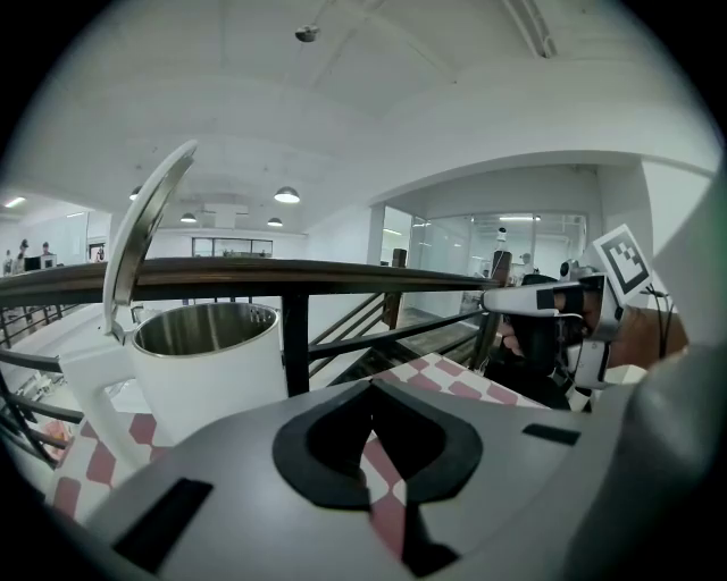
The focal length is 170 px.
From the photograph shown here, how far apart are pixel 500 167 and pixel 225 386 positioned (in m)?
2.210

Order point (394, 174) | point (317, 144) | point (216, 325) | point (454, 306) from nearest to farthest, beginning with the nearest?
1. point (216, 325)
2. point (394, 174)
3. point (317, 144)
4. point (454, 306)

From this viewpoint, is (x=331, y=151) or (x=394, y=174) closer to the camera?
(x=394, y=174)

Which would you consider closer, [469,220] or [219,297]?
[219,297]

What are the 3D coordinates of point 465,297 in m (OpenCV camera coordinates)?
(2.331, 0.107, 3.741)

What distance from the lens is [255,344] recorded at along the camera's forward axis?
108 mm

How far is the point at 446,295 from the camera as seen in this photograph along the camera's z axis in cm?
398.1

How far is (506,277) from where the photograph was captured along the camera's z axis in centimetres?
124.6

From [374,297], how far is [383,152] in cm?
232.9

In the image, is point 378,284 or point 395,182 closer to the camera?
point 378,284

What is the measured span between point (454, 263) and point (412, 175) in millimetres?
2520

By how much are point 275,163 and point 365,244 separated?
2.874 meters

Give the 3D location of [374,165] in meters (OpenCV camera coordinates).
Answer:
(0.131, -2.175, 2.508)

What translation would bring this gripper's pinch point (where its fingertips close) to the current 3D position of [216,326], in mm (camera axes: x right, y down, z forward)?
(-166, -19, 36)

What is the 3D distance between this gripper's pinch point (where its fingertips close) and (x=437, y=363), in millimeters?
487

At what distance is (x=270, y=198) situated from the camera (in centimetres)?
462.6

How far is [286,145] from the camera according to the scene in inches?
101.84

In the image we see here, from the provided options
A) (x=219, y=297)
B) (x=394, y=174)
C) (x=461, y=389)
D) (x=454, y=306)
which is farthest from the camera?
(x=454, y=306)

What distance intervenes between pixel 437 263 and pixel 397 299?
228.5cm

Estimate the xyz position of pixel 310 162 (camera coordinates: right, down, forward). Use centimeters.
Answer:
(-125.0, -293.5, 320.8)

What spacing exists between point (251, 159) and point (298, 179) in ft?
4.194

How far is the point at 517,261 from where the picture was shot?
2715 mm

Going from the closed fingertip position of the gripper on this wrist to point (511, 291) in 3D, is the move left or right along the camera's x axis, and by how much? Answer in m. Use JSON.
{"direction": "right", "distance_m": 0.142}

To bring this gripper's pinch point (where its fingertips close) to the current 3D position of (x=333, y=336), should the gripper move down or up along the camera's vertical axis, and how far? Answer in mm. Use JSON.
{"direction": "down", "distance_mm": 486}

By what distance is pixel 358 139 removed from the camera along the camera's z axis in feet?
8.294

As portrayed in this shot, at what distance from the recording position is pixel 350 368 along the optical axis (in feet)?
7.126

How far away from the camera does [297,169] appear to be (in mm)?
3406
